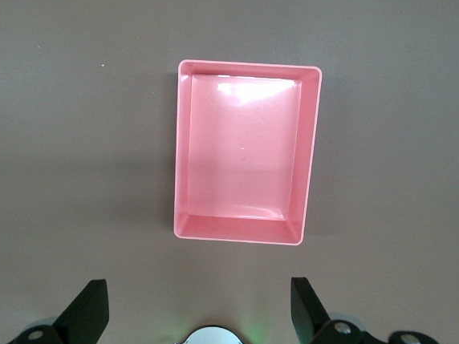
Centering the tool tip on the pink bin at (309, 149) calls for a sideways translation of 0.17m right.
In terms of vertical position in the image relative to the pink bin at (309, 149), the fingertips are further down.
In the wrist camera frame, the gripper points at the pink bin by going up.
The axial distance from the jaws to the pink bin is 0.40m.
